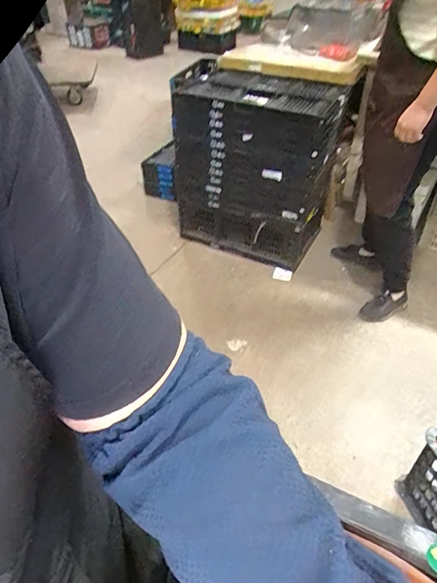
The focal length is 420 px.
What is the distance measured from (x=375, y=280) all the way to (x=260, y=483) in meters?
1.750

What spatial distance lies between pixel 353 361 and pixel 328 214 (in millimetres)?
1023

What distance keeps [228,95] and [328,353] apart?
1.100m

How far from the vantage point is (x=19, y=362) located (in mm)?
197

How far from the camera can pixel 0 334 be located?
187 millimetres

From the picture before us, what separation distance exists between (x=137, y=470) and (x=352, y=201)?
6.752ft

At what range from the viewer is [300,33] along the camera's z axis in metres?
2.316

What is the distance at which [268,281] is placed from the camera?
196.0 centimetres

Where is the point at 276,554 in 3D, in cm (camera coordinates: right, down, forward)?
(3.1, 14.3, 22.7)

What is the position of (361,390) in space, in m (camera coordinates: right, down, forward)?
(0.505, 0.350, 1.474)

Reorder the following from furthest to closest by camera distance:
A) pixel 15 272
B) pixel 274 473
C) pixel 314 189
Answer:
pixel 314 189 > pixel 274 473 > pixel 15 272

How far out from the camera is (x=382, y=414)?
1.377 metres

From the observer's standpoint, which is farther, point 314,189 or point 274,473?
point 314,189

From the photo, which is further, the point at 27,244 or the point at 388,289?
the point at 388,289

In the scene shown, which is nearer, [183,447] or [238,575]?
[238,575]

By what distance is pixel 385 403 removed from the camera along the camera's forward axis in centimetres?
141.6

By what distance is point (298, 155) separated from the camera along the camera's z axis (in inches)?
64.60

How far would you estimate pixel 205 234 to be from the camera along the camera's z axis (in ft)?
6.686

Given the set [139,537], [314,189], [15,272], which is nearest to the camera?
[15,272]

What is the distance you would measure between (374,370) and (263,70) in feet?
4.412

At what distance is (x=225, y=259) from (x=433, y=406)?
106.8cm

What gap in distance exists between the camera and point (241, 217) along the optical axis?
6.285 feet

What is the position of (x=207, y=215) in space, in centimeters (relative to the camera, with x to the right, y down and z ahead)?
(-5.0, -36.1, 199.1)
